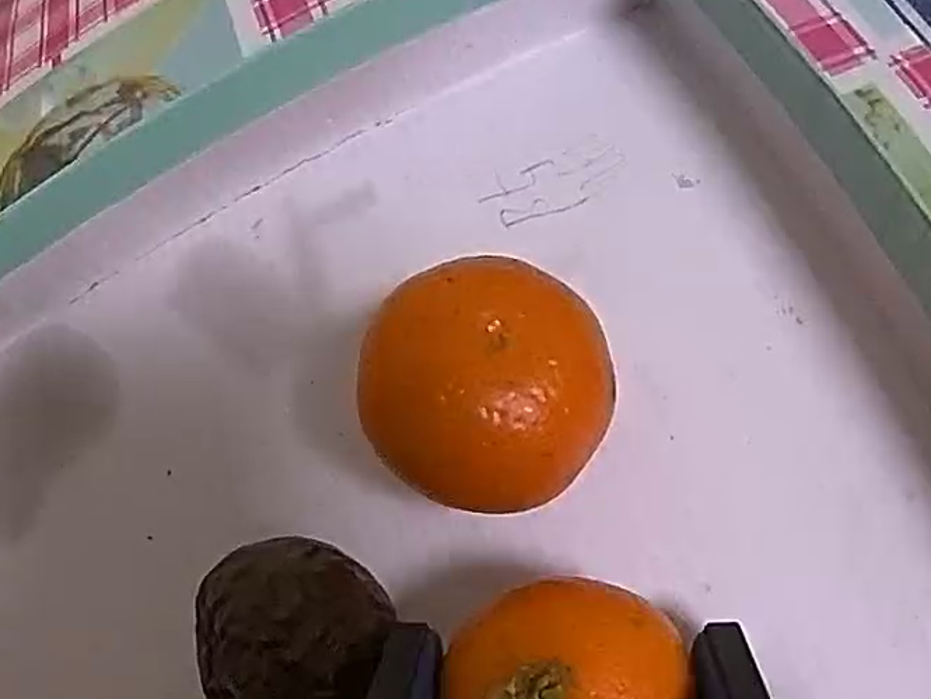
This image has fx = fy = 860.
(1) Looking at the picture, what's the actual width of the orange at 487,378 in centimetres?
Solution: 3.9 centimetres
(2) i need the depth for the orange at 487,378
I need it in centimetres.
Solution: 12.0 centimetres
